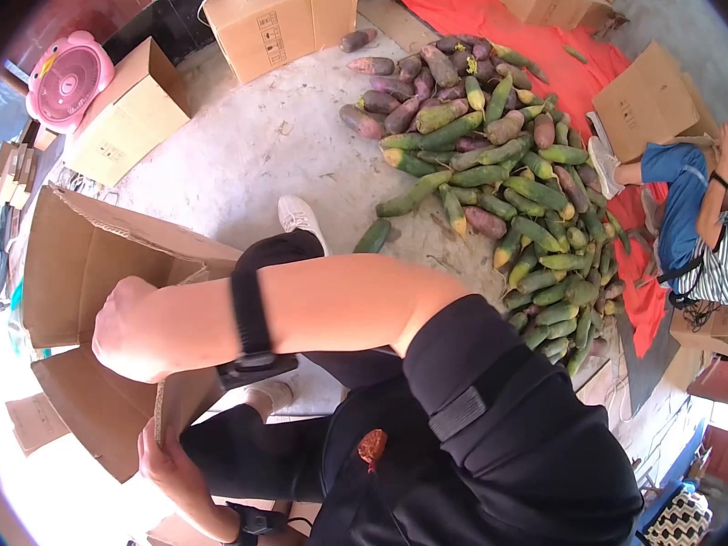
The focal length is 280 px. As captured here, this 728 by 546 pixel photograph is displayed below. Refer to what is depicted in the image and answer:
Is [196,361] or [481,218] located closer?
[196,361]

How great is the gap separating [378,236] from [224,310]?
23.87 inches

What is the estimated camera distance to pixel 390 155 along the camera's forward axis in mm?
752

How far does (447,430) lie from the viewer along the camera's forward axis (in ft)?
0.47

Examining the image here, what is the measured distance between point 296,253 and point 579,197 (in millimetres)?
822

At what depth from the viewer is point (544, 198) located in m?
0.64

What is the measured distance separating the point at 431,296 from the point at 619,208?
1281 mm

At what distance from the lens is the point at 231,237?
786 millimetres

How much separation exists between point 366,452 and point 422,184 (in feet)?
2.13

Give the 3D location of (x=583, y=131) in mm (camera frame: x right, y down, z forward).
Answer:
(901, -592, 782)

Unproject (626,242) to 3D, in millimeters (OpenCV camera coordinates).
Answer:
(1065, -126, 759)

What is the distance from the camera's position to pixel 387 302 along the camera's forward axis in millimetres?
173

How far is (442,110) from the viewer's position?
679mm

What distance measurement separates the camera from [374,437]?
25.5 cm

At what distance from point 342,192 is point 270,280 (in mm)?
660

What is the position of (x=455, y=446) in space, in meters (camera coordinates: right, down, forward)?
(0.053, 0.103, 0.137)

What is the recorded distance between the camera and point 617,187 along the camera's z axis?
680mm

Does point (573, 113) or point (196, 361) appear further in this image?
point (573, 113)

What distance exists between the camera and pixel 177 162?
2.636 feet

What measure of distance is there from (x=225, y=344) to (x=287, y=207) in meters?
0.64
